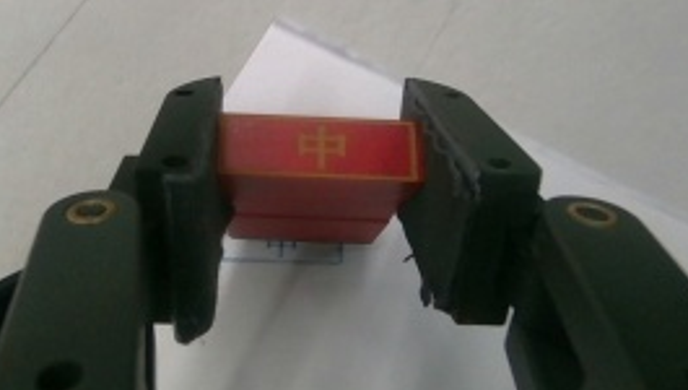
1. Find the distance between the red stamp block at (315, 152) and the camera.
9.9 centimetres.
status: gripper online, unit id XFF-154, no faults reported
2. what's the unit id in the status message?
it's XFF-154
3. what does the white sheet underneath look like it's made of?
it looks like it's made of paper.
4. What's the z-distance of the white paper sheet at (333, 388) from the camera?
12.6 centimetres.
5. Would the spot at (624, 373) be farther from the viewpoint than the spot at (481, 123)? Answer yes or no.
No.
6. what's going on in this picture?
a dark two-fingered gripper is holding a red block with a gold character on it above a sheet of white paper.
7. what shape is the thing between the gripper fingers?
it's a rectangular box shape.
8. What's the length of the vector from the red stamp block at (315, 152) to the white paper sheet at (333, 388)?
5.7 centimetres.
